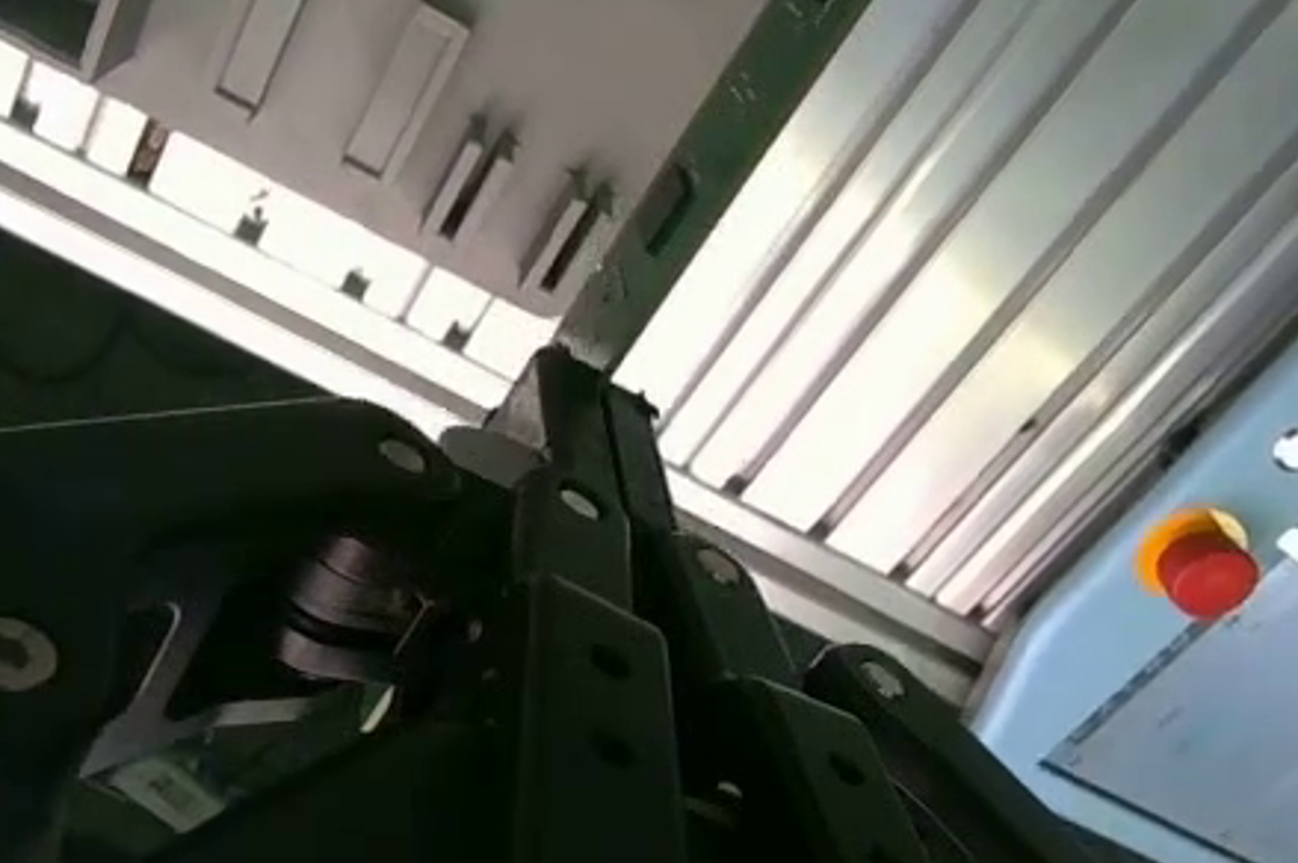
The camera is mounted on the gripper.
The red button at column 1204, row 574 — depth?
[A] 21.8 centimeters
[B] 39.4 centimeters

B

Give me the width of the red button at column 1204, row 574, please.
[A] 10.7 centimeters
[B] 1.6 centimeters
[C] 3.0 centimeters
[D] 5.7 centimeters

C

